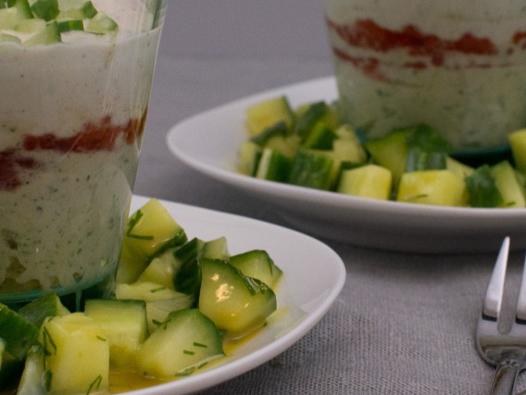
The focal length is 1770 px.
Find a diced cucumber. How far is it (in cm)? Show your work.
Location: (180, 346)
Edge pixels: (139, 367), (216, 327)
Apparent span = sqrt((216 - 139)^2 + (367 - 327)^2) = 87 px
True span: about 2.1 cm
Distance from the camera = focal length * true span / apparent span = 1770 * 2.1 / 87 = 42.7 cm
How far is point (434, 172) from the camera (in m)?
0.547
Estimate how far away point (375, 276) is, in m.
0.533
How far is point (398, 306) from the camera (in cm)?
50.8
